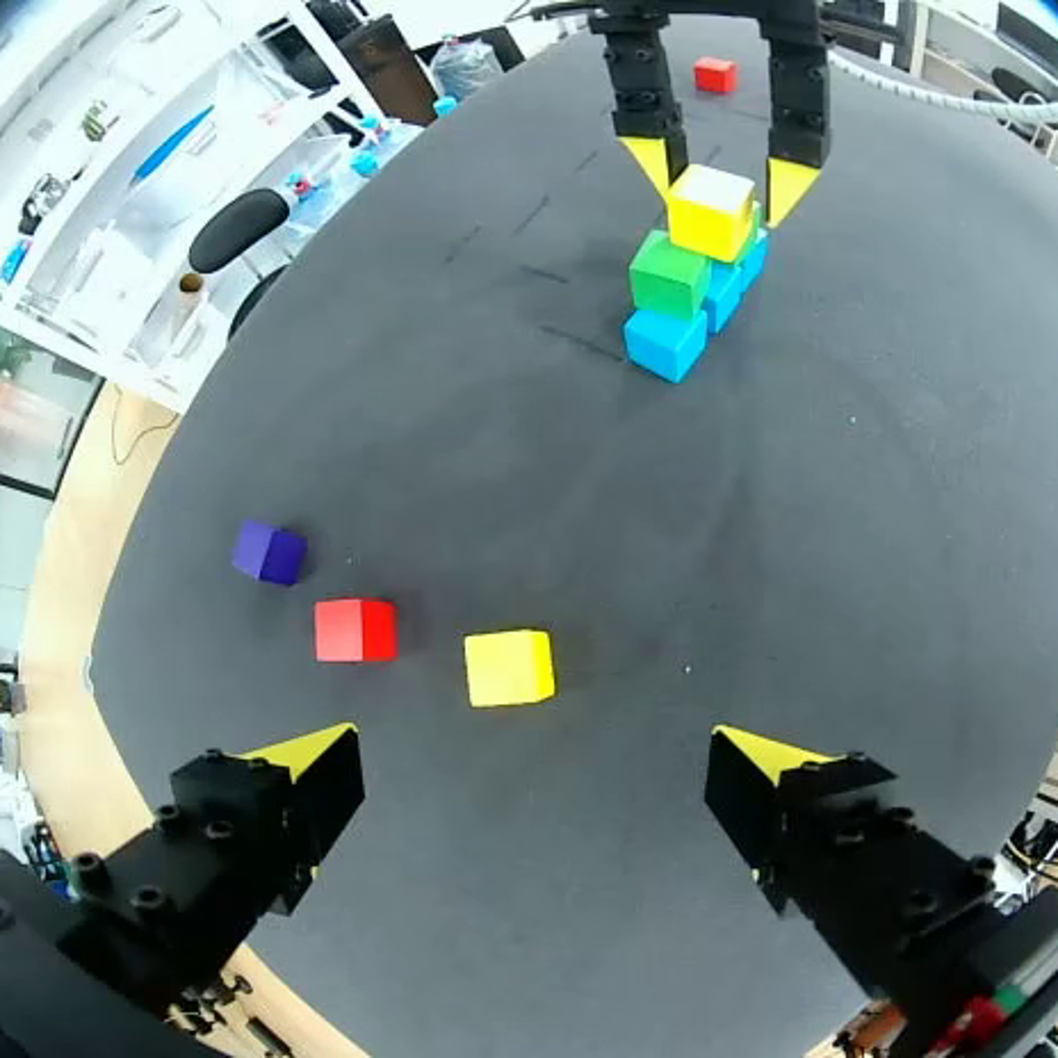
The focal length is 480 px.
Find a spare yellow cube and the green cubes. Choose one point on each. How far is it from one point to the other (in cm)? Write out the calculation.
Spare yellow cube: pixel (509, 666), depth ≈ 19.3 cm
Green cubes: pixel (669, 272), depth ≈ 17.6 cm
Gap in the image plane ≈ 18.2 cm
Depth gap = 19.3 - 17.6 = 1.7 cm
Distance = √(gap in the image plane² + depth gap²) = √(18.2² + 1.7²) = 18.3 cm
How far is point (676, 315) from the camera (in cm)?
19.9
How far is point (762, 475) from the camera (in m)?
0.21
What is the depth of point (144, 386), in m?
1.01
